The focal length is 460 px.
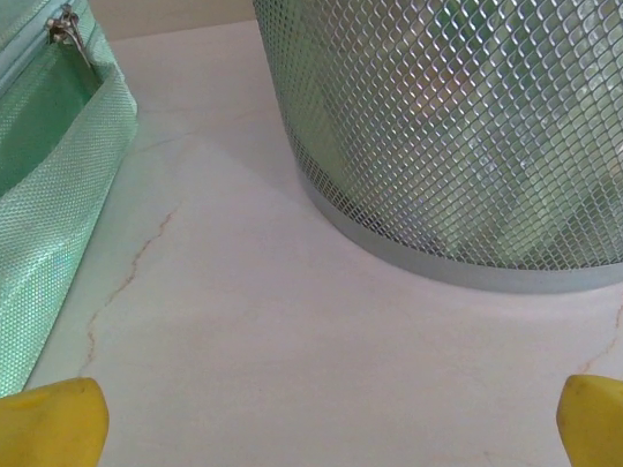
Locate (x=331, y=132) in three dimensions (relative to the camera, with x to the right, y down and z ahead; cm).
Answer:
(0.7, -3.5, 15.7)

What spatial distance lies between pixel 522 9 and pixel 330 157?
85 mm

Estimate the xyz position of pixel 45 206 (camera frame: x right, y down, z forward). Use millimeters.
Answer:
(-103, -10, 177)

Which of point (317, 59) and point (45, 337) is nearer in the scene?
point (317, 59)

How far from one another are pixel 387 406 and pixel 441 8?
0.122 m

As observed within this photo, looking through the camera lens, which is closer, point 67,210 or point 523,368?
point 523,368

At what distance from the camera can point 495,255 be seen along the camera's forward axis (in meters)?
0.156

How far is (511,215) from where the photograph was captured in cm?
13.9

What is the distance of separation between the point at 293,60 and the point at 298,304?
9.4 centimetres

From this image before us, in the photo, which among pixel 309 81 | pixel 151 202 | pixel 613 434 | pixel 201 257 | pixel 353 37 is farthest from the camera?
pixel 151 202

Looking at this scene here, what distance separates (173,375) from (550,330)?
141 millimetres

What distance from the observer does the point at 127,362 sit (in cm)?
17.8

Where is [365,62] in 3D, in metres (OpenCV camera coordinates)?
(0.015, -0.047, 0.125)

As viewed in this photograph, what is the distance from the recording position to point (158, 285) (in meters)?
0.202

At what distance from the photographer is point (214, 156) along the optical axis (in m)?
0.259

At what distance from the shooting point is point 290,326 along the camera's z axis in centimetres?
18.0

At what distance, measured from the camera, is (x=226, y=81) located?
0.313 metres

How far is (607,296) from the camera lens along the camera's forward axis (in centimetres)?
16.9

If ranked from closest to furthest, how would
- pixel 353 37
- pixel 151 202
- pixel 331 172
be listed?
pixel 353 37 < pixel 331 172 < pixel 151 202

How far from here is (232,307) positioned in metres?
0.189

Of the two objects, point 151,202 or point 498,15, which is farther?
point 151,202

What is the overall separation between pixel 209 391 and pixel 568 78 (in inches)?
5.85

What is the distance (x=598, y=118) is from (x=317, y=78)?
0.262 ft
